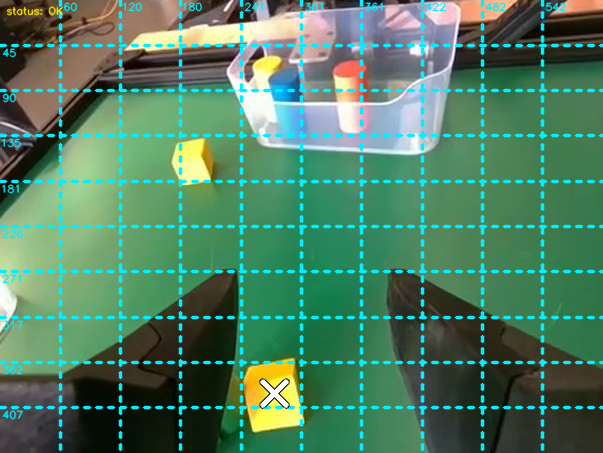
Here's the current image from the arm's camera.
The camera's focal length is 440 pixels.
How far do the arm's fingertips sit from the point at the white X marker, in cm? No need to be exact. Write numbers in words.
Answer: sixteen centimetres
